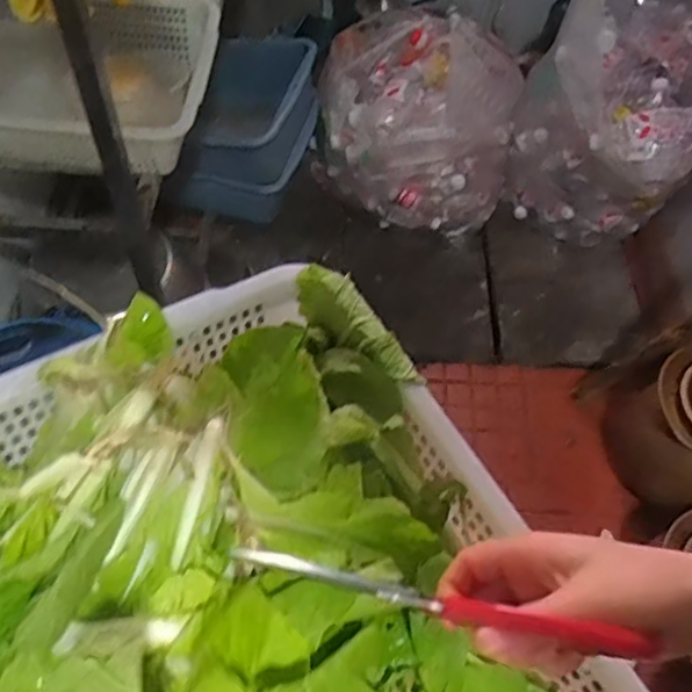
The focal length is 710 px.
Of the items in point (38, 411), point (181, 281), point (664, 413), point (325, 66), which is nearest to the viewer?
point (38, 411)

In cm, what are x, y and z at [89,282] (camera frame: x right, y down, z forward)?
(-52.2, -12.9, 145.3)

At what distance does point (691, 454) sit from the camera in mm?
1347

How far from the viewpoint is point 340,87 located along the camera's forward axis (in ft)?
5.152

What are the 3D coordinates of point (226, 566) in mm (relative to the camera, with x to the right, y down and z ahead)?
(-80, 148, 477)

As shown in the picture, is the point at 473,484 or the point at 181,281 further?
the point at 181,281

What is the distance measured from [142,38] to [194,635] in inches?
39.74

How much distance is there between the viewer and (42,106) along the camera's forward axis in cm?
121.3

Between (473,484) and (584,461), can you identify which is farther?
(584,461)

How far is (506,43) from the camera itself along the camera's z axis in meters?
2.054

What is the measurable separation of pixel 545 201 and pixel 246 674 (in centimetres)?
169.3

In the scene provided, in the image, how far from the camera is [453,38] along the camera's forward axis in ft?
5.032

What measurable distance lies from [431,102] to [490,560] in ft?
4.560

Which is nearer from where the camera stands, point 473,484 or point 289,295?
point 473,484

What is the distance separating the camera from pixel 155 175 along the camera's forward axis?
3.725 ft

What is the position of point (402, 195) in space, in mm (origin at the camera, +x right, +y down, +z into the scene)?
(140, -373, 1768)

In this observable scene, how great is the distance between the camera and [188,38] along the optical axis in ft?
3.948

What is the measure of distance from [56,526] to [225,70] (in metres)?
1.247

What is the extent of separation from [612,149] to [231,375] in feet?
4.223

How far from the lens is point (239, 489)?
1.617ft

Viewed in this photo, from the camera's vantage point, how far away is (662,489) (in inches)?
55.83

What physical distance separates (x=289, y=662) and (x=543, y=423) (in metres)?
1.299

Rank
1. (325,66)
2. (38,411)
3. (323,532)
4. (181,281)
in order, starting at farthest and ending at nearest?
(325,66), (181,281), (38,411), (323,532)
